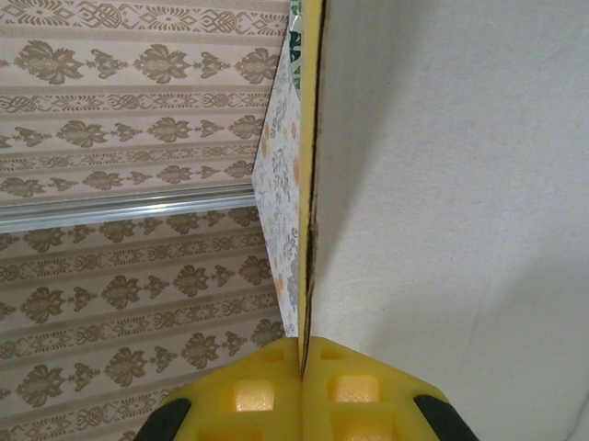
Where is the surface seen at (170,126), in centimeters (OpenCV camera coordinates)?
(-21.4, -15.9, 60.6)

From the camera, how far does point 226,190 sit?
0.82 meters

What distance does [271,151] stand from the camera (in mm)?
601

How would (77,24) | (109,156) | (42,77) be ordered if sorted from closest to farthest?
(77,24), (42,77), (109,156)

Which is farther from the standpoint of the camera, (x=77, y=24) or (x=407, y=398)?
(x=77, y=24)

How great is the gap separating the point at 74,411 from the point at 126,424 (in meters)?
0.09

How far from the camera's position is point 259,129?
0.67 metres

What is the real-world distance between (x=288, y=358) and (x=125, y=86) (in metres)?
0.54

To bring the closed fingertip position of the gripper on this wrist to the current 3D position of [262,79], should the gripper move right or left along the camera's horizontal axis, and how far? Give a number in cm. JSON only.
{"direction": "left", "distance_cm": 5.5}

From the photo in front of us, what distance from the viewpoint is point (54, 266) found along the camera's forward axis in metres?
0.70

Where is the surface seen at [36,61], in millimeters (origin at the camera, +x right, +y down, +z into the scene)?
(-324, -198, 441)

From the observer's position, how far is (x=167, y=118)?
0.59 metres

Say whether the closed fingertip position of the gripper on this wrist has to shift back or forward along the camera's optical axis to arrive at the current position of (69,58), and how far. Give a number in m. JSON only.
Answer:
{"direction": "forward", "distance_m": 0.355}

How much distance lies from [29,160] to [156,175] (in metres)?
0.21

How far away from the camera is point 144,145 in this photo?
2.081 ft

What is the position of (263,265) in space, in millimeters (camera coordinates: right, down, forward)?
(-74, 102, 799)

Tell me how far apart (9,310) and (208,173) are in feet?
1.46

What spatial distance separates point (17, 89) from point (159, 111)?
181 mm

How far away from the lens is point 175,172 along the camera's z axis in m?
0.73

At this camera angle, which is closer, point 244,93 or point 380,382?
point 380,382

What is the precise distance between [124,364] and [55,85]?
0.48 meters

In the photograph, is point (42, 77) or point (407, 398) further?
point (42, 77)

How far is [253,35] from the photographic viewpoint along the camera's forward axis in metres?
0.48

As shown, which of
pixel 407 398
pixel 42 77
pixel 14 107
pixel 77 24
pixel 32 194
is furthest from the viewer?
pixel 32 194

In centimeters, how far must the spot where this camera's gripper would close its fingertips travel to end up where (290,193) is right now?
44.8

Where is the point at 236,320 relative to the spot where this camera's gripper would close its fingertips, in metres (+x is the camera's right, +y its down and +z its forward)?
(-0.125, 0.170, 0.644)

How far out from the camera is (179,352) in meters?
0.69
